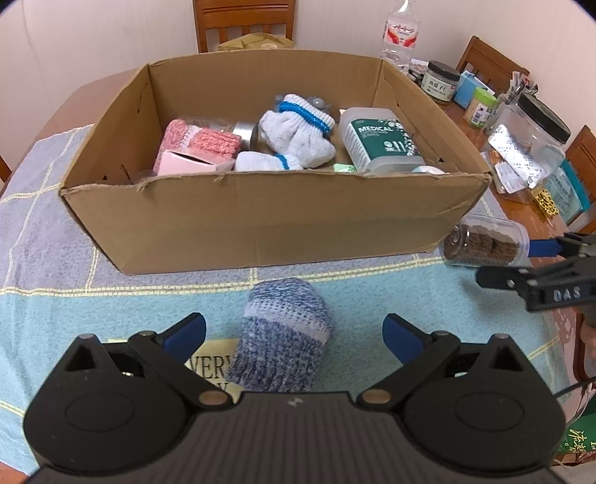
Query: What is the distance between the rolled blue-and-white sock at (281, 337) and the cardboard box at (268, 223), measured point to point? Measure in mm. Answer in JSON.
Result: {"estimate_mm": 68}
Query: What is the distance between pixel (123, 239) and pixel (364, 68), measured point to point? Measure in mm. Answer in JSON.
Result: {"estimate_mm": 315}
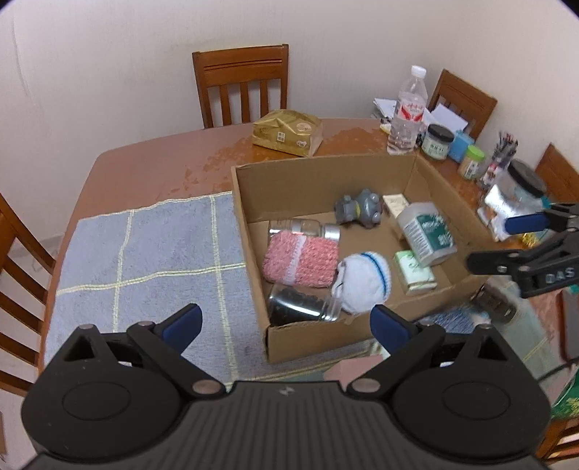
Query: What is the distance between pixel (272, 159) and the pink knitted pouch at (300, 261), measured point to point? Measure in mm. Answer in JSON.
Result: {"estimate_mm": 290}
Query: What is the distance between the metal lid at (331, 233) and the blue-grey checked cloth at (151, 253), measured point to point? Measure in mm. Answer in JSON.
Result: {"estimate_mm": 251}
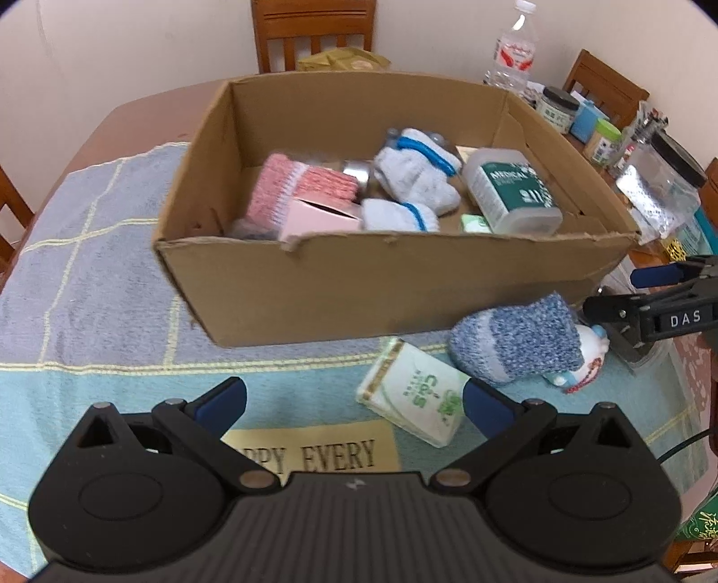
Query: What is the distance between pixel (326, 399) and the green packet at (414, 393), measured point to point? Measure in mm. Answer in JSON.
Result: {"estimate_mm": 56}
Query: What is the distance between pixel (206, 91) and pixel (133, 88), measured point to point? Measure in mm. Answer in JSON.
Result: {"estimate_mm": 701}
